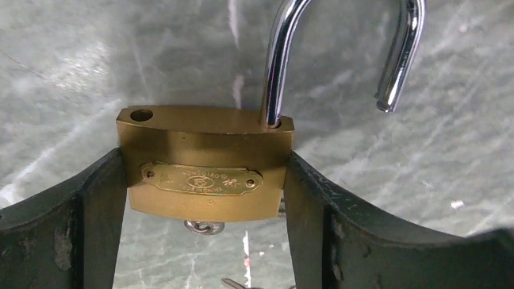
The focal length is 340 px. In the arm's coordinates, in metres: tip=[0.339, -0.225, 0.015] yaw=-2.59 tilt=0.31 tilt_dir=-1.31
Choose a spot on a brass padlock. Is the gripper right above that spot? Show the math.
Brass padlock: at (205, 154)
Spot straight below the gripper: (208, 156)
Gap right in the image ≈ -0.001 m
Gap up in the image ≈ 0.015 m
Image right, in the arm's axes = (cos(yaw), sin(yaw)) = (cos(-2.59), sin(-2.59)) = (-0.852, -0.524)
Image up, in the arm's axes = (-sin(yaw), cos(yaw)) = (0.524, -0.852)
Move = gap right × image right + gap up × image up = -0.001 × (-0.852, -0.524) + 0.015 × (0.524, -0.852) = (0.009, -0.012) m
New position = tip + move = (0.339, -0.225) + (0.009, -0.012) = (0.348, -0.237) m
Length of the move = √(0.009² + (-0.012)²) = 0.015 m
Lined up (within 0.02 m)? 0.015 < 0.02, so yes
